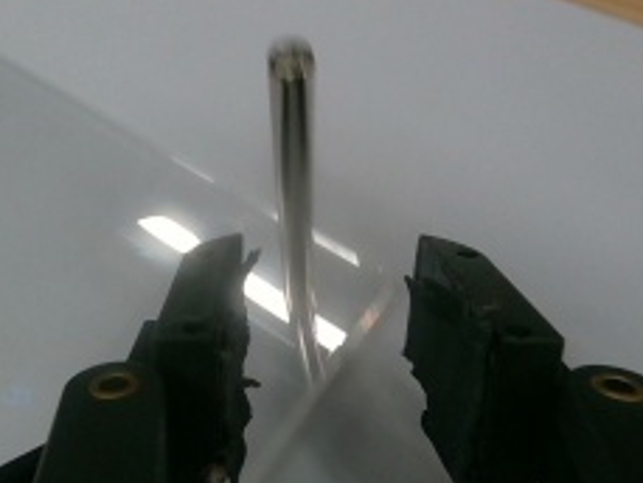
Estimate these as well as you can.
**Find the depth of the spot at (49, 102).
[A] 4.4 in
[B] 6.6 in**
B

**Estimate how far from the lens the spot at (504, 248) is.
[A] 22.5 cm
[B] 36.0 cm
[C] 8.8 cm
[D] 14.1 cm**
D

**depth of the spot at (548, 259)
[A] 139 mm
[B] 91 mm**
A

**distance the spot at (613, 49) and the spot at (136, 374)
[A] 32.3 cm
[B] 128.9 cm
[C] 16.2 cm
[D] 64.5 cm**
C

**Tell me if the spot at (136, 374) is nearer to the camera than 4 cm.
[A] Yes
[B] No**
B

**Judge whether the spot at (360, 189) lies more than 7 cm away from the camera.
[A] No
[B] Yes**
B

